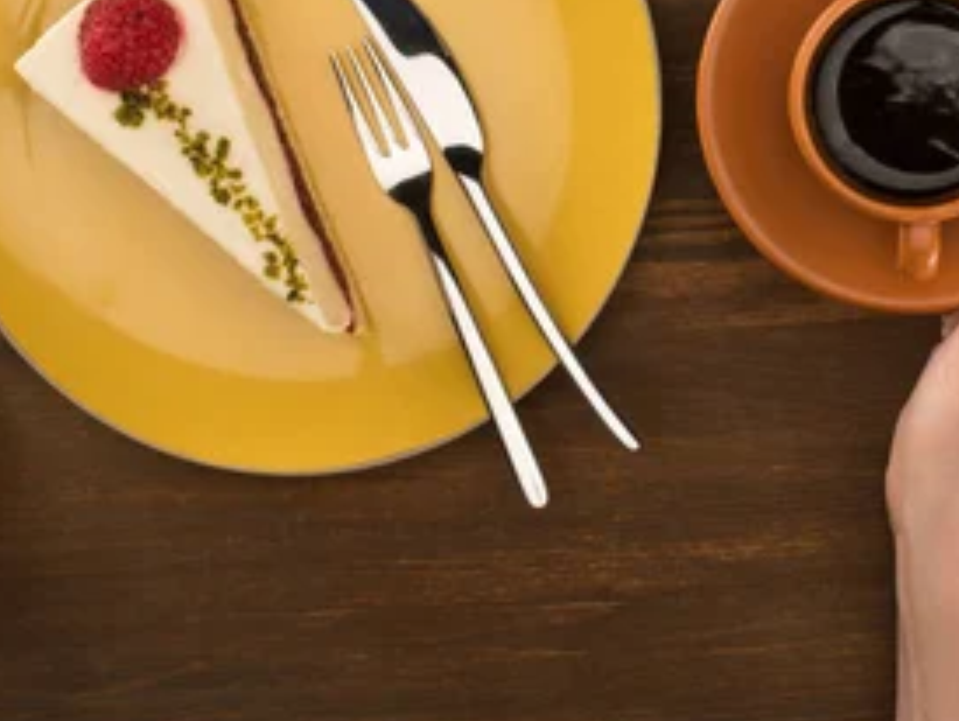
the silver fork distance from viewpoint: 85.2 cm
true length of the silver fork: 16.8 cm
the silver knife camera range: 84.8 cm
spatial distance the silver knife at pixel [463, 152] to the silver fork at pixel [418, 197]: 2.2 cm
